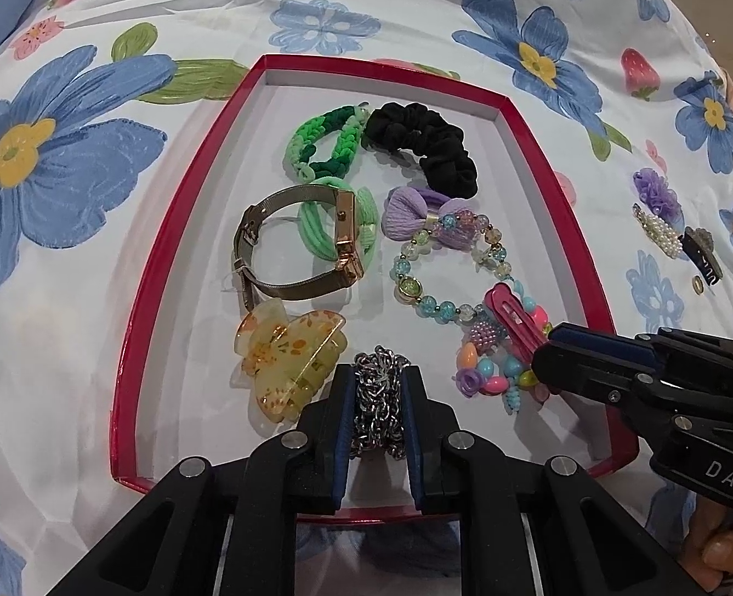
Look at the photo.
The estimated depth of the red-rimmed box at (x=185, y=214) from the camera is 13.7 cm.
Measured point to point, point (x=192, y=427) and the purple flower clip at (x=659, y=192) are 50.6 cm apart.
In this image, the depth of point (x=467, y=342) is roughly 14.7 cm.
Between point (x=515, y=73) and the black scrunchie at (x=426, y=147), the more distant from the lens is point (x=515, y=73).
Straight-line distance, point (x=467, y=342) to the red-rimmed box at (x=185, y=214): 14.2 cm.
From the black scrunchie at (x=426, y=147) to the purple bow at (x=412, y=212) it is 5.0 cm.
